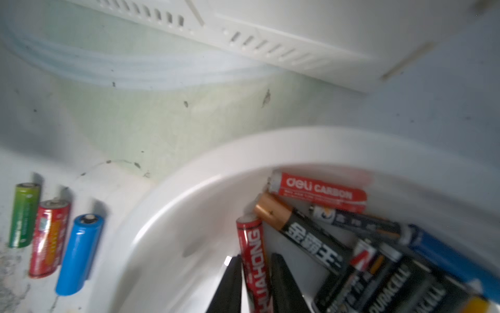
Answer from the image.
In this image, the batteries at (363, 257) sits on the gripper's right.
